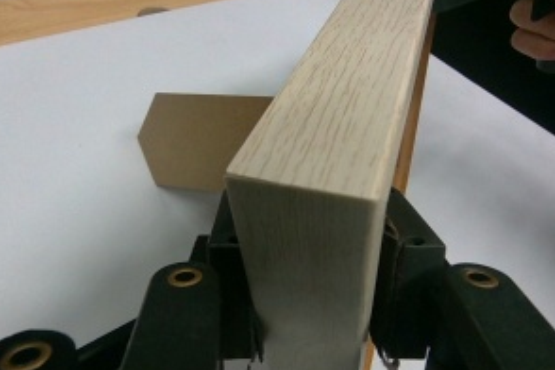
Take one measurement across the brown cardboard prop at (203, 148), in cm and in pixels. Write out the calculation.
Actual size ≈ 5.9 cm
Endpoints: (202, 191), (205, 95)
Size in the image = √((205 - 202)² + (191 - 95)²) = 96 px
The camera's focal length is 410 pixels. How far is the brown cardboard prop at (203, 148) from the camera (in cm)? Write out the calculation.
Distance from the camera = focal length · actual size / size in the image = 410 · 5.9 / 96 = 25.2 cm
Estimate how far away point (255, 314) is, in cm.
8.2
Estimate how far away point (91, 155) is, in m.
0.279
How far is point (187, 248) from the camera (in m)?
0.254
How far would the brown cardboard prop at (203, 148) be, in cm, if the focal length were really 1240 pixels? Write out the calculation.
Distance from the camera = focal length · actual size / size in the image = 1240 · 5.9 / 96 = 76.2 cm
